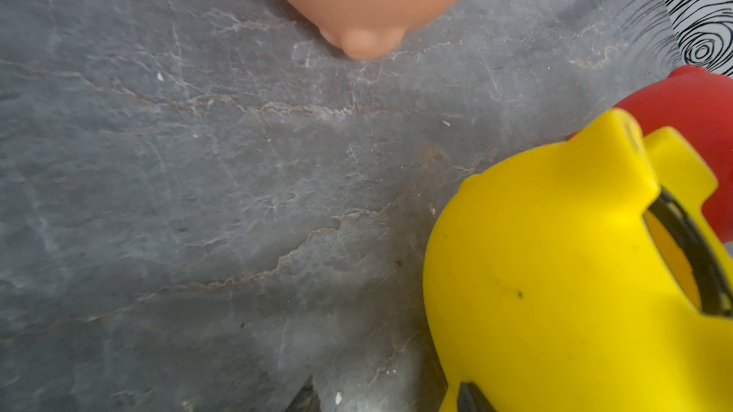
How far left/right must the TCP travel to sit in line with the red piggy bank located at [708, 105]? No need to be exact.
19 cm right to line up with the red piggy bank located at [708, 105].
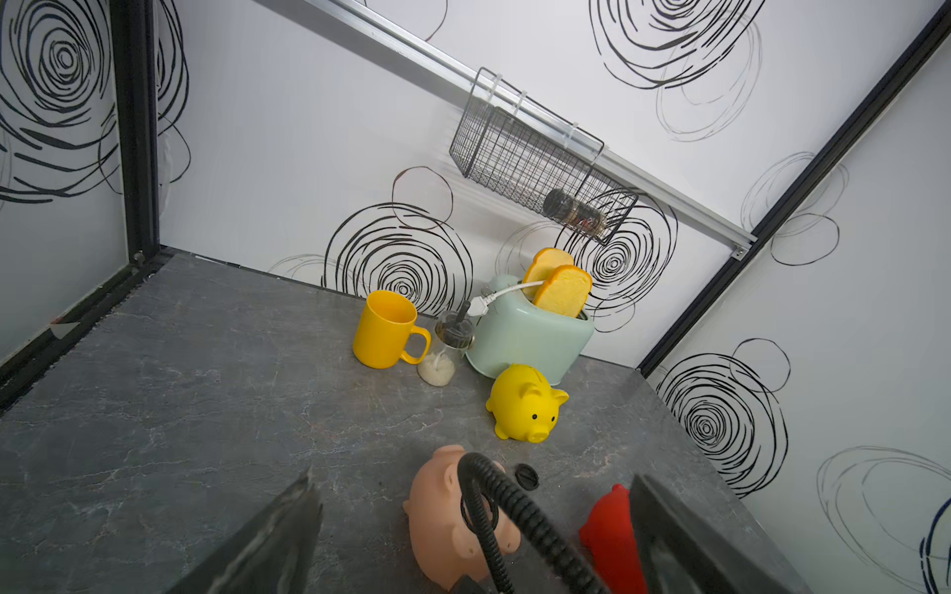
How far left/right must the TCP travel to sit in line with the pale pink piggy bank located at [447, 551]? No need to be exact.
2 cm left to line up with the pale pink piggy bank located at [447, 551].
